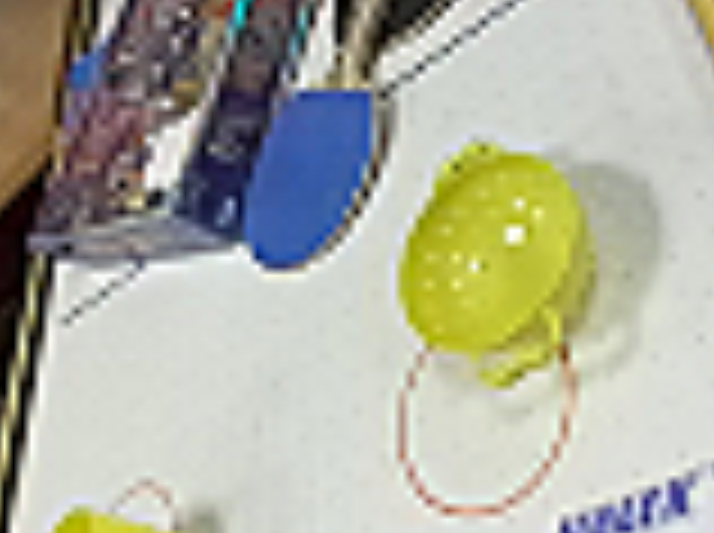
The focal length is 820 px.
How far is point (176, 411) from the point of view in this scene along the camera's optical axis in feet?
2.251

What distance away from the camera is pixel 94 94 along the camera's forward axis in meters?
0.931

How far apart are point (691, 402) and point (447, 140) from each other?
0.272m

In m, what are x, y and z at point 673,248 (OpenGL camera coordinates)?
(0.161, 0.009, -0.397)

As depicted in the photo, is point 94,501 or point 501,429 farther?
point 94,501

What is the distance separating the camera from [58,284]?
969 mm

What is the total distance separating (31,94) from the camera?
54.58 inches

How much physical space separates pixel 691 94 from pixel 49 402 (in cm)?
68.7

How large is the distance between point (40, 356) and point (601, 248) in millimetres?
679

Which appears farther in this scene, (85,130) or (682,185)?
(85,130)

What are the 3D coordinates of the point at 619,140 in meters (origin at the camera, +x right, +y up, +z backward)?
(0.150, 0.073, -0.452)

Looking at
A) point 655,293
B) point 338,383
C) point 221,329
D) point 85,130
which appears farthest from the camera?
point 85,130

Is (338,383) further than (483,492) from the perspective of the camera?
Yes

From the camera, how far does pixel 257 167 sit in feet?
2.372

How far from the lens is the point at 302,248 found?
0.629m

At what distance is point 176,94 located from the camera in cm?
76.8

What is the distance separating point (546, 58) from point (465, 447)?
0.257m

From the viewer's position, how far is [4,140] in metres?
1.397

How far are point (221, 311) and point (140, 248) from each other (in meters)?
0.139

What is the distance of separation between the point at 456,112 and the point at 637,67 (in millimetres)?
145

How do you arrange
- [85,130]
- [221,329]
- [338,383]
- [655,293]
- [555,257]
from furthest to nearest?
[85,130], [221,329], [338,383], [555,257], [655,293]

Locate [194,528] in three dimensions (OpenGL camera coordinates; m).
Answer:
(-0.111, -0.186, -0.607)

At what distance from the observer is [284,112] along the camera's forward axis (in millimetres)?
711
